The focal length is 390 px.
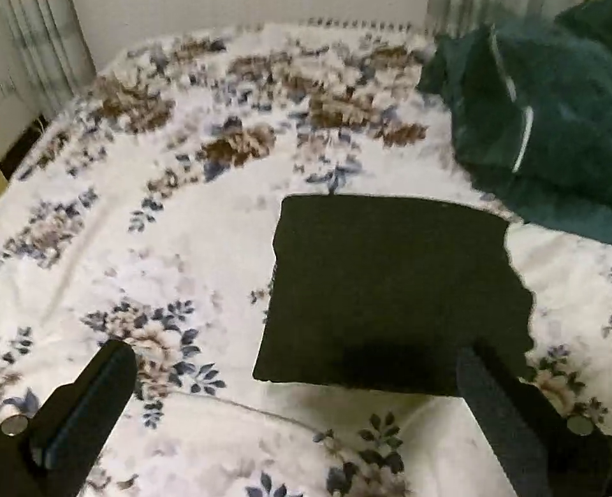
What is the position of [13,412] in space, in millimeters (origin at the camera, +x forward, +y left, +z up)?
(433, 445, -262)

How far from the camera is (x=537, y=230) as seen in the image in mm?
623

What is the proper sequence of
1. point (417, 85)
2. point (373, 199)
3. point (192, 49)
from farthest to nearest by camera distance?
point (192, 49), point (417, 85), point (373, 199)

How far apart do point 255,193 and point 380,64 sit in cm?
52.8

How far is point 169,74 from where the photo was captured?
97.2cm

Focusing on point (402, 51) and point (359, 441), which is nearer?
point (359, 441)

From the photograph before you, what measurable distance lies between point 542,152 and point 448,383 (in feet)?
1.462

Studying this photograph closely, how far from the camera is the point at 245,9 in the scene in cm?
129.1

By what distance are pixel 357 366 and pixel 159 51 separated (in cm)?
113.9

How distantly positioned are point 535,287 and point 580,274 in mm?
110

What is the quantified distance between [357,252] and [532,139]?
399 millimetres

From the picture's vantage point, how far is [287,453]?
433mm

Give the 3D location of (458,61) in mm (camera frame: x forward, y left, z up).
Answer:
(759, -348, 418)

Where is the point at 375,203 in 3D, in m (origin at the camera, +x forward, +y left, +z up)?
(0.533, -0.096, 0.062)

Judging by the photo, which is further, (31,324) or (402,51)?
(402,51)

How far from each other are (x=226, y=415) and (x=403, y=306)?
0.261 metres

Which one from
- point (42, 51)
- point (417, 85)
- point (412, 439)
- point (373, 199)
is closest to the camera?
point (412, 439)

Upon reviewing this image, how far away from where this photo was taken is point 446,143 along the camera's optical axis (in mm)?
746

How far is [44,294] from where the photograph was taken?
563 mm

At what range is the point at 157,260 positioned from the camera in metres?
0.606

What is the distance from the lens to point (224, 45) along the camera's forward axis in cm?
104.3

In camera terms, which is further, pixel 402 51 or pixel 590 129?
pixel 402 51

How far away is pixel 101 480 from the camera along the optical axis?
0.393 meters
